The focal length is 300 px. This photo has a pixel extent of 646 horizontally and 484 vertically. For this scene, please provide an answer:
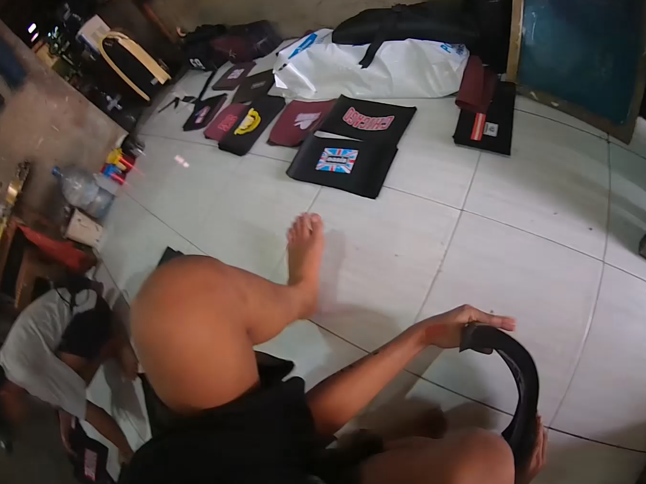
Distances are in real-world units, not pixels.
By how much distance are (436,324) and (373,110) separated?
0.70 meters

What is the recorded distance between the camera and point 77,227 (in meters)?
1.17

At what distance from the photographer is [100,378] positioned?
851 millimetres

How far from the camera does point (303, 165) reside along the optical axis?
859 millimetres

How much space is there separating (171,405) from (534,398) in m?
0.46

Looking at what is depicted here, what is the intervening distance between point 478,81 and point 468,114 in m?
0.13

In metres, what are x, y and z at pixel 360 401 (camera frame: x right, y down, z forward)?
(0.053, 0.233, 0.382)

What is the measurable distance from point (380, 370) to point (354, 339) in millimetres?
243

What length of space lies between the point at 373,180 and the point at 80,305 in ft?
3.48

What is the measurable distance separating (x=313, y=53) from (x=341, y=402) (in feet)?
3.48

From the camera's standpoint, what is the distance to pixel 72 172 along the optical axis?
122.6cm

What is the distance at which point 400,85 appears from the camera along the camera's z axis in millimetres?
807

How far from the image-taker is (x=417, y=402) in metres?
0.53

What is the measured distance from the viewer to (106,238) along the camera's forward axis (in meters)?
1.28

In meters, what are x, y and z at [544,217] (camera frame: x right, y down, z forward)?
(0.522, -0.056, 0.549)

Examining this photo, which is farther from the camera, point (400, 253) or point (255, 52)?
point (255, 52)

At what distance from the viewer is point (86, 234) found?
1224mm

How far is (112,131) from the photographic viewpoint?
1305mm

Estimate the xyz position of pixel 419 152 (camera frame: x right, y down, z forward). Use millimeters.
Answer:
(261, -244, 744)

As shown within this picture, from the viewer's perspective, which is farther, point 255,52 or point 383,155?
point 255,52
